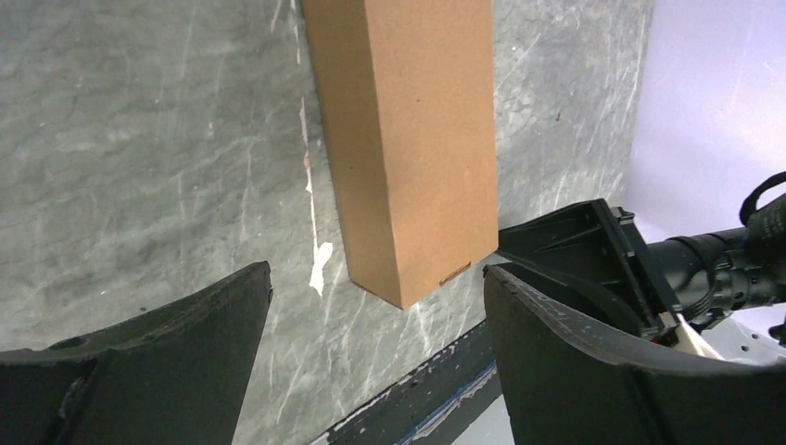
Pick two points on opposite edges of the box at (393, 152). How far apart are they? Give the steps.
True span ≈ 10.1 cm
Opposite edges: (328, 154), (494, 150)
Span in pixels = √((494 - 328)² + (154 - 150)²) = 166 px
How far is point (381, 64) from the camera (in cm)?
17.5
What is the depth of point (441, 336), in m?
0.352
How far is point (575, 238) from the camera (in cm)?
28.3
